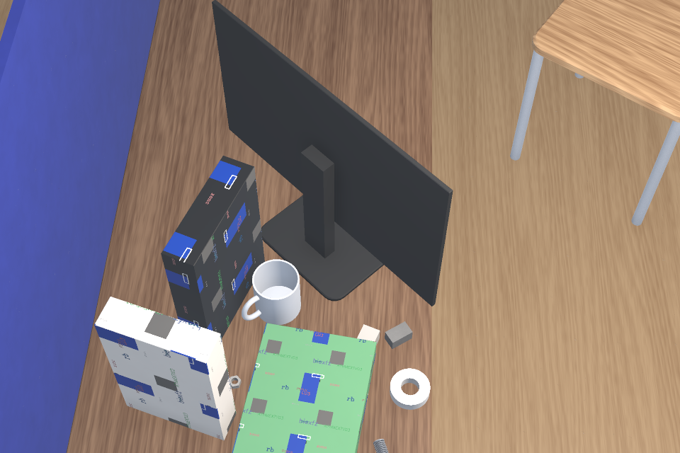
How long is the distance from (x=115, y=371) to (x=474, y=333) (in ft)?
3.870

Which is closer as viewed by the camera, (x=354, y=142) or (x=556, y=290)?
(x=354, y=142)

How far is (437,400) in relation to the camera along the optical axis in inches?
99.09

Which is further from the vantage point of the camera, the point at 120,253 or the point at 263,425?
the point at 120,253

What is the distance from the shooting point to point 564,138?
2.972 meters

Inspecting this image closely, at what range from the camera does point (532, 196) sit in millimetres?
2858

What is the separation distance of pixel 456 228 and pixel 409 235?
1138mm

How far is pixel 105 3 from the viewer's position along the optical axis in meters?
2.144

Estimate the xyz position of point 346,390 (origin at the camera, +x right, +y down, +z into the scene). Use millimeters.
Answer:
(10, 275, 1741)

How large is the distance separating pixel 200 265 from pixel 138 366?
0.184 meters

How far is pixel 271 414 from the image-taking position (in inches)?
67.60

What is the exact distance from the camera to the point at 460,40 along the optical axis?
3186 millimetres

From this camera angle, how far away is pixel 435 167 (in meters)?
2.913

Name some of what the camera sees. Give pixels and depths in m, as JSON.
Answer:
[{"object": "box", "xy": [168, 367], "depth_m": 1.572}]

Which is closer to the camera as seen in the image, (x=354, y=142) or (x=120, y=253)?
(x=354, y=142)

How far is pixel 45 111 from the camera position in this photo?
1.779 metres

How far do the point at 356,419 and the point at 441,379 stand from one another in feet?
2.847

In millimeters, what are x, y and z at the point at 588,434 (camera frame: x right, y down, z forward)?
(590, 494, 2470)
